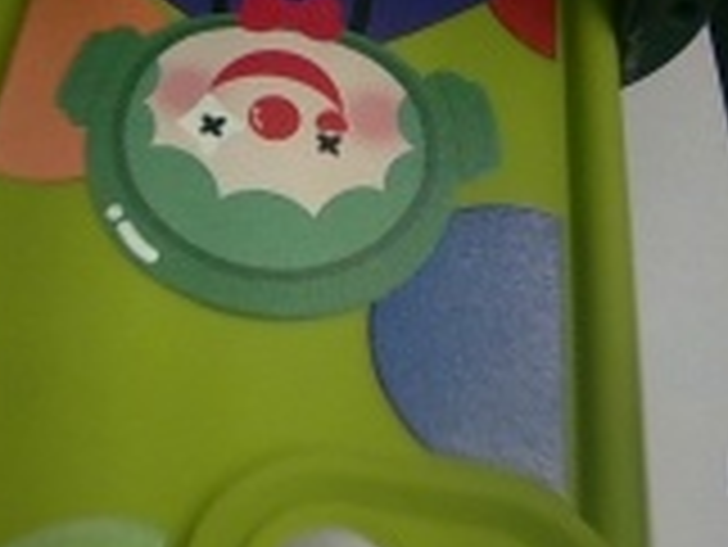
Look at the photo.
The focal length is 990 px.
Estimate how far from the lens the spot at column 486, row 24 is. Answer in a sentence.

From where the picture was taken, the spot at column 486, row 24 is about 0.113 metres away.

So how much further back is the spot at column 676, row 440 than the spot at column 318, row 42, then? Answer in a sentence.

Behind the spot at column 318, row 42, at a greater camera distance, sits the spot at column 676, row 440, by 0.080 metres.

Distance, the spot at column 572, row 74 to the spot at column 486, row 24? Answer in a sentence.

Taking depth into account, the spot at column 572, row 74 and the spot at column 486, row 24 are 0.012 metres apart.

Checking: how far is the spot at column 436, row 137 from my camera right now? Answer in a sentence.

Looking through the camera, the spot at column 436, row 137 is about 0.102 metres away.

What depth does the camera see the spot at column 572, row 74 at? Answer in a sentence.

The estimated depth of the spot at column 572, row 74 from the camera is 0.107 metres.

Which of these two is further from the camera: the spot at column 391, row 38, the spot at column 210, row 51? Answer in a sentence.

Checking the spot at column 391, row 38 against the spot at column 210, row 51, the farther from the camera turns out to be the spot at column 391, row 38.

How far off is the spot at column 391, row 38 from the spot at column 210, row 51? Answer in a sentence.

From the spot at column 210, row 51 to the spot at column 391, row 38 it is 0.029 metres.

